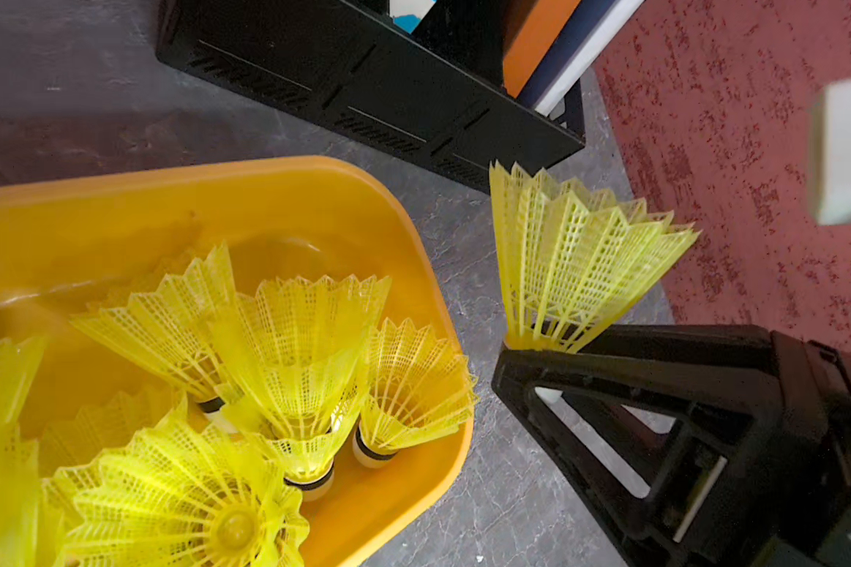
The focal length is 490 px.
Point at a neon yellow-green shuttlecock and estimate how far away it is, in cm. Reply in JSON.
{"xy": [587, 249], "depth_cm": 14.4}
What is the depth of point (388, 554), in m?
0.29
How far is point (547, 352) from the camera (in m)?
0.16
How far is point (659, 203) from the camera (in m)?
0.62
